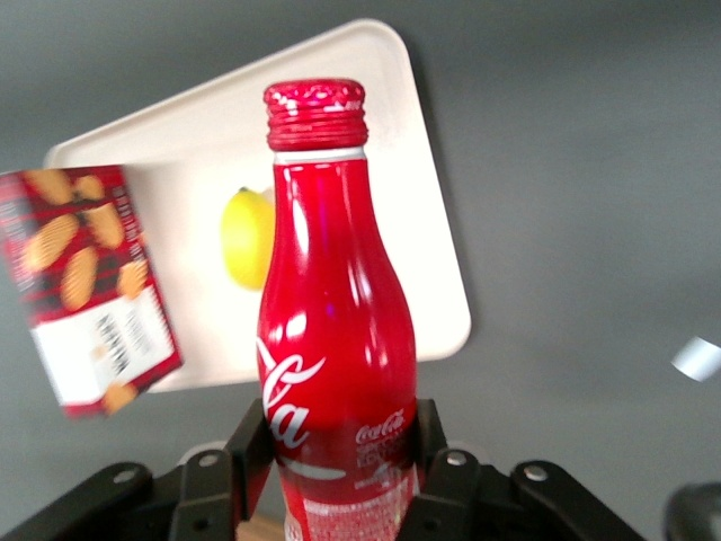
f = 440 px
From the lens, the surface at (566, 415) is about 14.3 inches away.
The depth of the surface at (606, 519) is 3.3 inches.
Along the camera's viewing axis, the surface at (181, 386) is 18.5 inches out.
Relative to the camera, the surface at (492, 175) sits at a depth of 13.2 inches.
